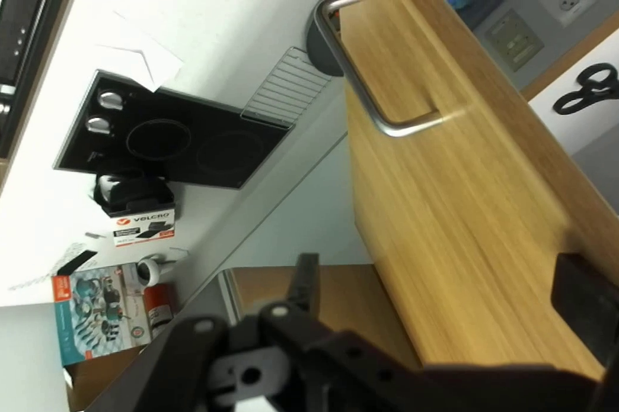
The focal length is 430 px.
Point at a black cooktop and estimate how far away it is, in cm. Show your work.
Location: (180, 137)
Edges: (76, 119), (256, 168)
Span in pixels = sqrt((256 - 76)^2 + (168 - 119)^2) = 187 px
Actual span ≈ 47.1 cm
Distance from the camera = focal length * actual span / span in pixels = 430 * 47.1 / 187 = 108.3 cm
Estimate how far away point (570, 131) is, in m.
0.632
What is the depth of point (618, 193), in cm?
70.0
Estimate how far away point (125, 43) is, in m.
0.809
